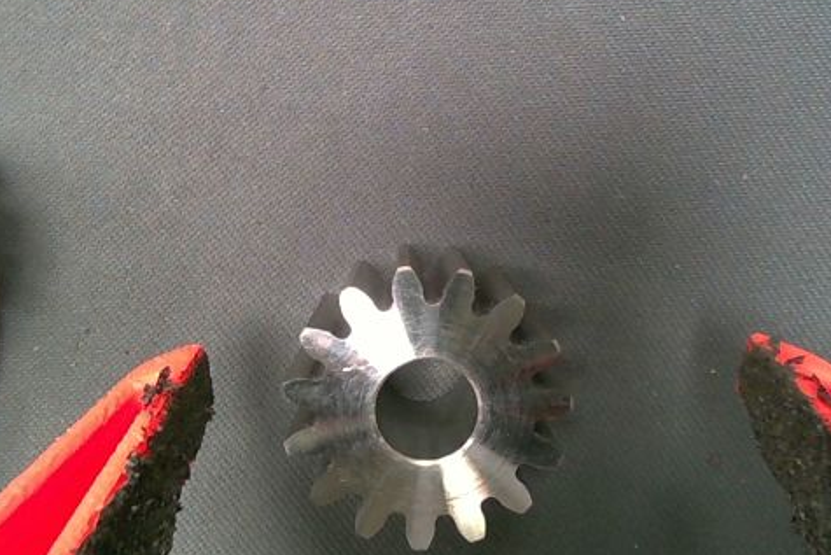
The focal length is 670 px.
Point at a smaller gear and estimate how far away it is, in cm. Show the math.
Position in the image: (413, 351)
Opposite edges: (333, 501), (523, 311)
Span in the image = √((523 - 333)² + (501 - 311)²) = 269 px
Actual span ≈ 3.9 cm
Depth = focal length × actual span / span in the image = 670 × 3.9 / 269 = 9.7 cm
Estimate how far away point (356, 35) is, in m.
0.118
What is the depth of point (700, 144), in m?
0.120
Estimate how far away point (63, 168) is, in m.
0.118
